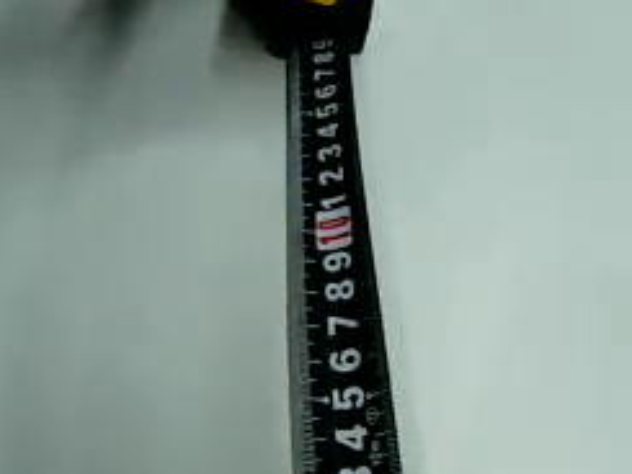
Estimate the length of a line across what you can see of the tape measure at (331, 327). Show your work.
Physical span ≈ 2.2 cm
Opposite edges: (293, 331), (383, 322)
Apparent span = √((383 - 293)² + (331 - 322)²) = 90 px
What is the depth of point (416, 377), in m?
0.144
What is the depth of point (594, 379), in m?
0.144
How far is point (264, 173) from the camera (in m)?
0.170
